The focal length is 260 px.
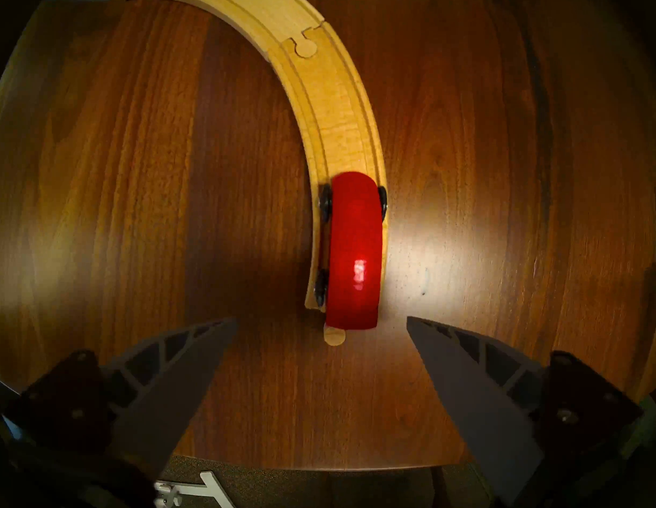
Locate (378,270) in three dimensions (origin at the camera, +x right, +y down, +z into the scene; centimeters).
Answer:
(2.3, 0.8, 11.9)

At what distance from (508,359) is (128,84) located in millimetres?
236

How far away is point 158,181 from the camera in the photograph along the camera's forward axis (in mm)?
141

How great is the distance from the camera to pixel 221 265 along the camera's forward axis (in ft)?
0.482

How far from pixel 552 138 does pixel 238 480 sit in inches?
58.46

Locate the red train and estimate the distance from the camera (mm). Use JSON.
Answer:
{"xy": [354, 248], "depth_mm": 115}

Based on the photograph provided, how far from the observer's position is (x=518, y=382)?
0.205 ft

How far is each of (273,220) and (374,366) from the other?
105 mm

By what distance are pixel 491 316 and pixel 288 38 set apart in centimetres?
20.2

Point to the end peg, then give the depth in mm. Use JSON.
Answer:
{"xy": [334, 336], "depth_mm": 147}

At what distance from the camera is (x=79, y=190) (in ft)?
0.457

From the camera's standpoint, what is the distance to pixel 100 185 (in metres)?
0.140

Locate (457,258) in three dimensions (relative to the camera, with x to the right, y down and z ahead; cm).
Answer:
(7.7, 0.3, 15.2)

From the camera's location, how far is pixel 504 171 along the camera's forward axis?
149 mm

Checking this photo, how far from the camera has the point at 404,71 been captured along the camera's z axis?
0.142 m

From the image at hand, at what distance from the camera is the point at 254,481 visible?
100.2cm
